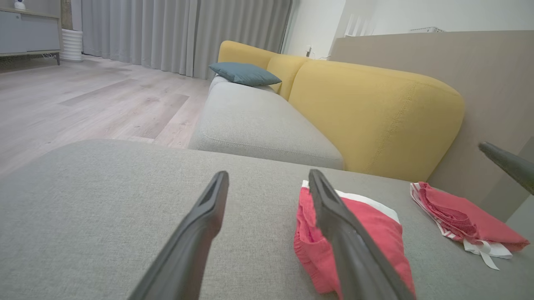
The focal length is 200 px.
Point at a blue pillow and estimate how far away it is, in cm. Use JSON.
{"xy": [245, 74], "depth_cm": 164.3}
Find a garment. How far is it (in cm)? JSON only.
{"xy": [375, 215], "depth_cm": 26.9}
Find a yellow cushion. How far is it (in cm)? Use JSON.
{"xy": [386, 113], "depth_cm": 67.2}
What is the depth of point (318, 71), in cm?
125.1
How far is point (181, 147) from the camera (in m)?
1.20
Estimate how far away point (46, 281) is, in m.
0.17
